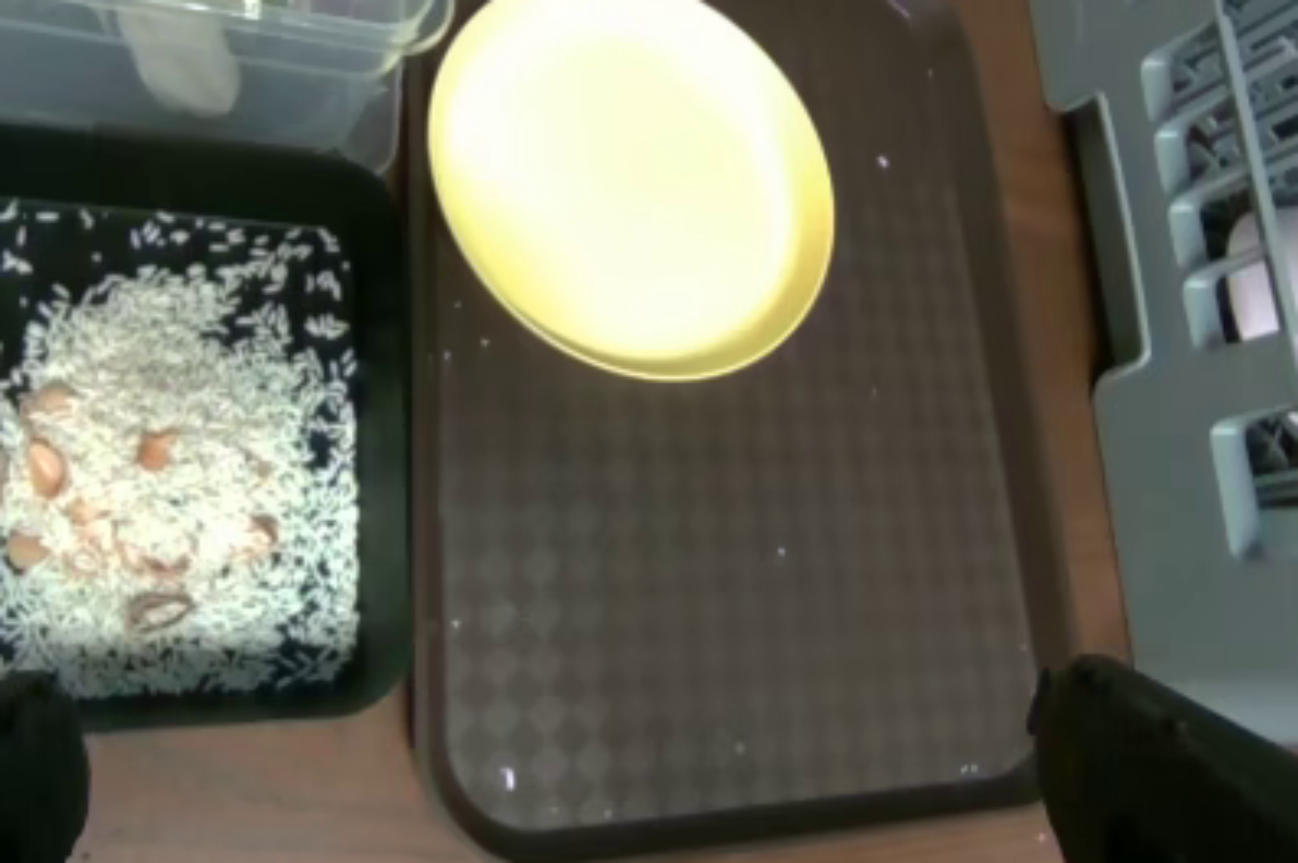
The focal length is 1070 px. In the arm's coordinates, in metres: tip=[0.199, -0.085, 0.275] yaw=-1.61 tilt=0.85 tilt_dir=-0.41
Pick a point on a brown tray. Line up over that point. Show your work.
Brown tray: at (743, 603)
Going straight down, the gripper lands at: (208, 698)
Error right in the image ≈ 0.201 m
Error up in the image ≈ 0.038 m
Image right, in the arm's axes = (cos(yaw), sin(yaw)) = (cos(-1.61), sin(-1.61)) = (-0.039, -0.999)
Image up, in the arm's axes = (-sin(yaw), cos(yaw)) = (0.999, -0.039)
Move = error right × image right + error up × image up = 0.201 × (-0.039, -0.999) + 0.038 × (0.999, -0.039) = (0.030, -0.202) m
Target = tip + move = (0.199, -0.085) + (0.030, -0.202) = (0.229, -0.287) m
Distance to move = √(0.030² + (-0.202)²) = 0.204 m
Already lined up (within 0.02 m)? 0.204 ≥ 0.02, so no
